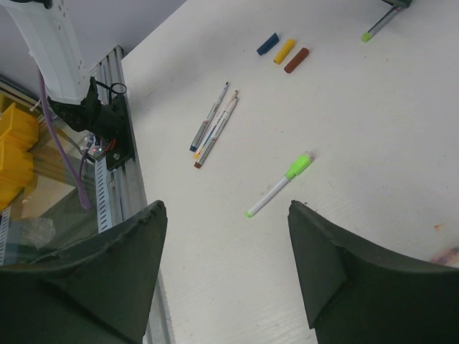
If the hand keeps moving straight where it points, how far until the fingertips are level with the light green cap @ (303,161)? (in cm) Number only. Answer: 14.9
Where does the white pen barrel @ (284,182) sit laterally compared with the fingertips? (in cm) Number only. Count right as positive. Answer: 6.9
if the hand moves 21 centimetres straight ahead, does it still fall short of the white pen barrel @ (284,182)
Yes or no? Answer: No.
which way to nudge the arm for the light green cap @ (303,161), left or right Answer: right
